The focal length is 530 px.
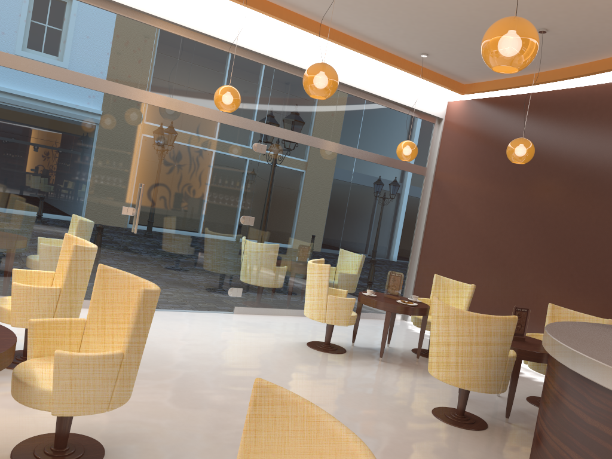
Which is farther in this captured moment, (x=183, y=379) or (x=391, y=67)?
(x=391, y=67)

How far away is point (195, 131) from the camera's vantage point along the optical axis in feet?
21.9

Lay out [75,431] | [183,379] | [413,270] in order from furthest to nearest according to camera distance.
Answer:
[413,270]
[183,379]
[75,431]

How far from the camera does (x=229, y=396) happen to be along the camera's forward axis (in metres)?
4.22

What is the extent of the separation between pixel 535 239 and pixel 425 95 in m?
2.97

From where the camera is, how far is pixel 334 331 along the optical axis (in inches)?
286

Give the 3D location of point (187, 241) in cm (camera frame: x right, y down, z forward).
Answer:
(-152, 15, 681)

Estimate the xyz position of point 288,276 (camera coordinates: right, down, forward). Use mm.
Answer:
(-257, 684, 7724)

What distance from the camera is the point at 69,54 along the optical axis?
579 cm

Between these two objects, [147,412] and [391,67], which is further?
[391,67]

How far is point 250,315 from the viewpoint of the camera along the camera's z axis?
736 centimetres

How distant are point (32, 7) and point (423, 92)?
5685 mm

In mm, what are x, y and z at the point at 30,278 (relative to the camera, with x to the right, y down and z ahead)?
(-2318, 415, 4464)

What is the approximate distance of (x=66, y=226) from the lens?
236 inches

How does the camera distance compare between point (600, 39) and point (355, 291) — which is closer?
point (600, 39)

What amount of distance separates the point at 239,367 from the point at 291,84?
4.09m

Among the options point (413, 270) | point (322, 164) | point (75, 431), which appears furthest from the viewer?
point (413, 270)

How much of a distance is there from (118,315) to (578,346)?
2.61m

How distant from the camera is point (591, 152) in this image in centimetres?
673

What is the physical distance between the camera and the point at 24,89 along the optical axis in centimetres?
560

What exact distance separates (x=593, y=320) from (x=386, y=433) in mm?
2935

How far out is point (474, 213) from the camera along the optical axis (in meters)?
8.23

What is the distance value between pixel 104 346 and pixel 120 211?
3.36 meters
